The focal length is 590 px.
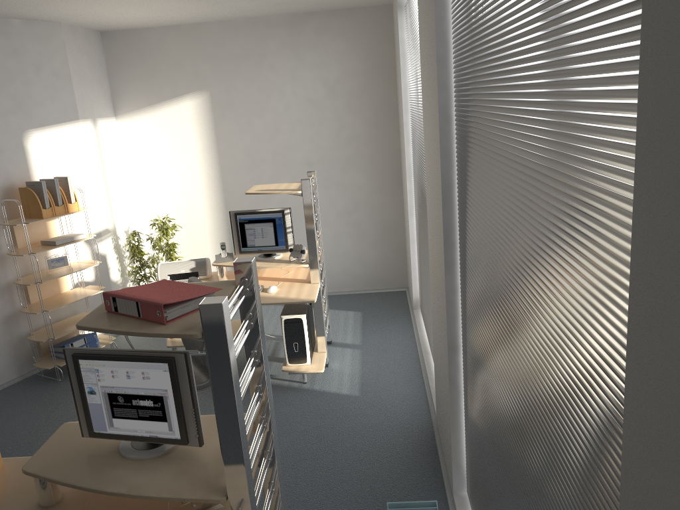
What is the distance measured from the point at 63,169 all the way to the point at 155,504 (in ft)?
13.3

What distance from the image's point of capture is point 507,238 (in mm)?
1710

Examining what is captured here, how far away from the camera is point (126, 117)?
6258 millimetres

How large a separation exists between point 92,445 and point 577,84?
216 centimetres

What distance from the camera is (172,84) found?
615cm

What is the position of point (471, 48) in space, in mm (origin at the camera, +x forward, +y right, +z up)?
(2097, 467, 734)

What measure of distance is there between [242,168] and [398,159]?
1.68 m

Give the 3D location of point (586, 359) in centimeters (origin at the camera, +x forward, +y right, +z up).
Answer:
(111, 46, -20)

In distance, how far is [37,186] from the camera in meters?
4.86

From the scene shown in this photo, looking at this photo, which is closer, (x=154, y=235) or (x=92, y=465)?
(x=92, y=465)

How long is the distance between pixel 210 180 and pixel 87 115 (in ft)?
4.49

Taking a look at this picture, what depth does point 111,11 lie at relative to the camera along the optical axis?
495cm

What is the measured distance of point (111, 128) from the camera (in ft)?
20.2

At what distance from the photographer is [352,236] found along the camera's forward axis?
21.3 ft

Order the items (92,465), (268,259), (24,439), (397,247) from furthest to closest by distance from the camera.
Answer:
(397,247)
(268,259)
(24,439)
(92,465)

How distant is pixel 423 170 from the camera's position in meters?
4.37

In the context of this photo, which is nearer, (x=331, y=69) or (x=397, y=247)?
(x=331, y=69)

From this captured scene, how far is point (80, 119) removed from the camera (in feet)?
18.1

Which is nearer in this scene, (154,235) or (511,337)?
(511,337)

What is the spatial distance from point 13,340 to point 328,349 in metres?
2.71

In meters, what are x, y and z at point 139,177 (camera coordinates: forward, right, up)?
(6.42, -2.19, 0.84)

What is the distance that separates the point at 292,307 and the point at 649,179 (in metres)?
4.11

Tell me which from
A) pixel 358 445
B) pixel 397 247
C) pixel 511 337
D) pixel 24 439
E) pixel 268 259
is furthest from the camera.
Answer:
pixel 397 247
